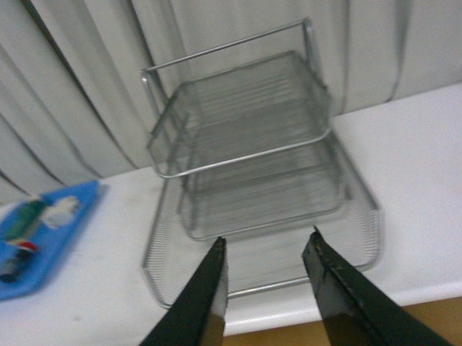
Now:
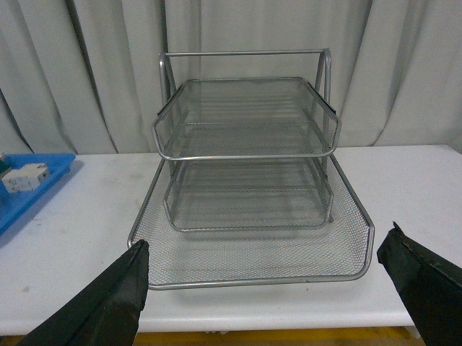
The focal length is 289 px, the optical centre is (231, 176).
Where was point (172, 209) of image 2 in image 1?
[189, 219]
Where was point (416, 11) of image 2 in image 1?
out of view
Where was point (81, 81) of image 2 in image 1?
[85, 113]
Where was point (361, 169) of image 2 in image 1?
[380, 131]
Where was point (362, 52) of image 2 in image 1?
[353, 5]
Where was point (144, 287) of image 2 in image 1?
on the gripper
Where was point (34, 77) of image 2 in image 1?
[44, 120]
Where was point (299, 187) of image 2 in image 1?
[314, 166]
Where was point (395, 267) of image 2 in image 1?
on the gripper
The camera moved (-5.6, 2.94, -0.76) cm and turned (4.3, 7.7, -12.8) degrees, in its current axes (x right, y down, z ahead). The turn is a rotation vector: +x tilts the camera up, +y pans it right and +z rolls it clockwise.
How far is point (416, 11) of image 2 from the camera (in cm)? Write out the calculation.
In image 1: out of view, so can't triangulate
Estimated depth ≈ 55.1 cm
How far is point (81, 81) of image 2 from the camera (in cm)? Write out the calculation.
In image 1: (85, 113)
Lens distortion: small
Corrected for the turn = (85, 113) rotated by (-4.3, -7.7, 12.8) degrees = (53, 94)
Parallax in x = 53 − 81 = -28 px
Pixels from centre = 53 − 231 = -178 px
Depth = (focal length × move right − pixels from centre × move ahead) / parallax = (289 × (-5.6) − (-178) × (-0.76)) / (-28) = (-1618.4 − 135.28) / (-28) = -1753.68 / (-28) = 62.6 cm
